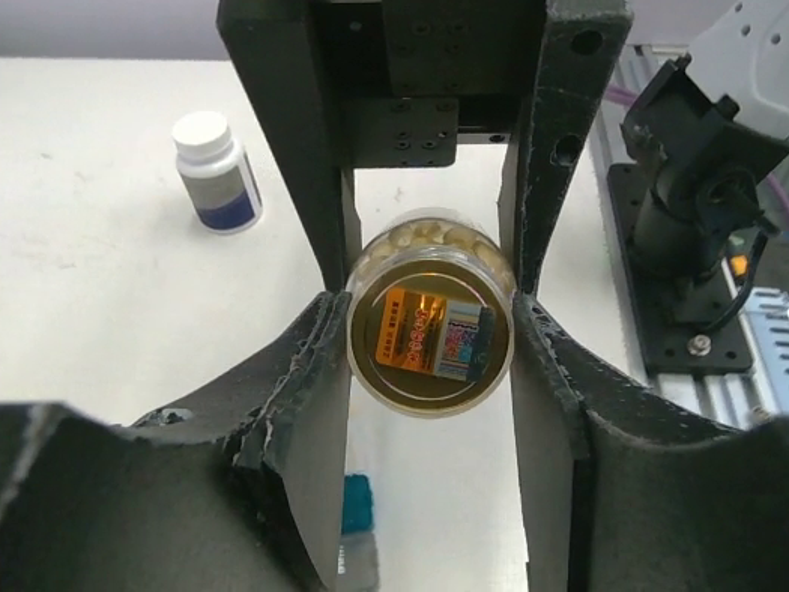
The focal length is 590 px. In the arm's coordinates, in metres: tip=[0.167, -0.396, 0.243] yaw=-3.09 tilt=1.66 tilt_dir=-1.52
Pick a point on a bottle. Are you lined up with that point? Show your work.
Bottle: at (432, 283)
Spot straight below the gripper: (435, 308)
Offset right in the picture ≈ 0.000 m
Offset up in the picture ≈ -0.005 m (measured in the arm's xy plane; from this camera angle, the point appears above the landing spot)
Picture right, in the arm's axes = (cos(yaw), sin(yaw)) = (cos(-3.09), sin(-3.09)) = (-0.999, -0.052)
Picture up, in the arm's axes = (-sin(yaw), cos(yaw)) = (0.052, -0.999)
Move = offset right * picture right + offset up * picture up = 0.000 * (-0.999, -0.052) + (-0.005) * (0.052, -0.999) = (0.000, 0.005) m
Goal = tip + move = (0.167, -0.396) + (0.000, 0.005) = (0.167, -0.391) m
Length of the move = sqrt(0.000^2 + 0.005^2) = 0.005 m
Lined up (within 0.02 m)? 0.005 < 0.02, so yes
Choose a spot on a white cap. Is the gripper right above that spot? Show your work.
White cap: at (202, 134)
Spot straight below the gripper: (435, 308)
Offset right in the picture ≈ -0.169 m
Offset up in the picture ≈ 0.247 m
Picture right, in the arm's axes = (cos(yaw), sin(yaw)) = (cos(-3.09), sin(-3.09)) = (-0.999, -0.052)
Picture up, in the arm's axes = (-sin(yaw), cos(yaw)) = (0.052, -0.999)
Move = offset right * picture right + offset up * picture up = -0.169 * (-0.999, -0.052) + 0.247 * (0.052, -0.999) = (0.182, -0.238) m
Goal = tip + move = (0.167, -0.396) + (0.182, -0.238) = (0.349, -0.634) m
Length of the move = sqrt(0.182^2 + (-0.238)^2) = 0.300 m
Lined up (within 0.02 m)? 0.300 >= 0.02, so no
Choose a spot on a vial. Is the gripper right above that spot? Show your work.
Vial: at (215, 172)
Spot straight below the gripper: (435, 308)
Offset right in the picture ≈ -0.162 m
Offset up in the picture ≈ 0.234 m
Picture right, in the arm's axes = (cos(yaw), sin(yaw)) = (cos(-3.09), sin(-3.09)) = (-0.999, -0.052)
Picture up, in the arm's axes = (-sin(yaw), cos(yaw)) = (0.052, -0.999)
Move = offset right * picture right + offset up * picture up = -0.162 * (-0.999, -0.052) + 0.234 * (0.052, -0.999) = (0.174, -0.225) m
Goal = tip + move = (0.167, -0.396) + (0.174, -0.225) = (0.341, -0.621) m
Length of the move = sqrt(0.174^2 + (-0.225)^2) = 0.284 m
Lined up (within 0.02 m)? 0.284 >= 0.02, so no
